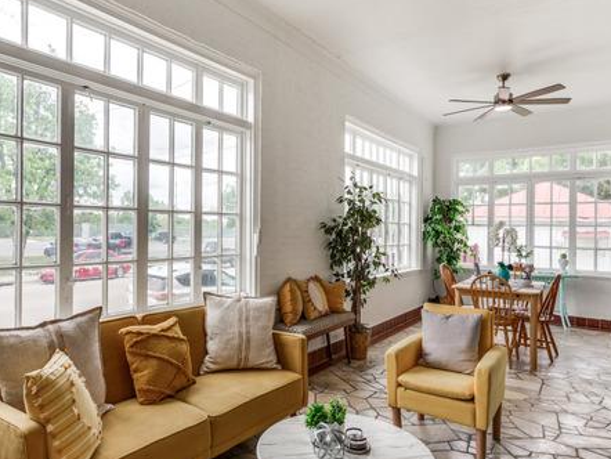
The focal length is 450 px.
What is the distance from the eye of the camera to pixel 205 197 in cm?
348

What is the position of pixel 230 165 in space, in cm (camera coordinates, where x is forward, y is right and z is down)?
(372, -64, -54)

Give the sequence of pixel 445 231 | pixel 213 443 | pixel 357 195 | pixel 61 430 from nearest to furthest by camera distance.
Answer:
pixel 61 430 → pixel 213 443 → pixel 357 195 → pixel 445 231

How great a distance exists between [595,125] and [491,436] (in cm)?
542

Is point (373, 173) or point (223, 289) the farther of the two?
point (373, 173)

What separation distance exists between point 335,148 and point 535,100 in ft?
7.29

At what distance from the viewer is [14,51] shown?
2.19 metres

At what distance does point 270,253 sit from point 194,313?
1.15 metres

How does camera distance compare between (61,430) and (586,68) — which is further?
(586,68)

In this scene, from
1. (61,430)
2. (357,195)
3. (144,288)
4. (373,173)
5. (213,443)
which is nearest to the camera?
(61,430)

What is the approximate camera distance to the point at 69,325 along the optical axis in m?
2.21

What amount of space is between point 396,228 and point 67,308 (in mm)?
5023

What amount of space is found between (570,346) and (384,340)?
7.08ft

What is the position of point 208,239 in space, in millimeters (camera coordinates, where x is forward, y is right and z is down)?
(3515, -785, 83)

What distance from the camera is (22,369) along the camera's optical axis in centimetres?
192

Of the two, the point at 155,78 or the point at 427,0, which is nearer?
the point at 155,78

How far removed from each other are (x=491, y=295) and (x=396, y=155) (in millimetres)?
2737

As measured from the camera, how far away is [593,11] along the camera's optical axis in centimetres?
398

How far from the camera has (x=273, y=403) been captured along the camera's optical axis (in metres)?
2.75

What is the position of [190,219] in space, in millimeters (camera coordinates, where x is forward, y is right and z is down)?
(3335, -883, -78)

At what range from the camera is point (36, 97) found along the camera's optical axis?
2357mm

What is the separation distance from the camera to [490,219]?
24.8 feet

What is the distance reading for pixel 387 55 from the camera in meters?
4.87
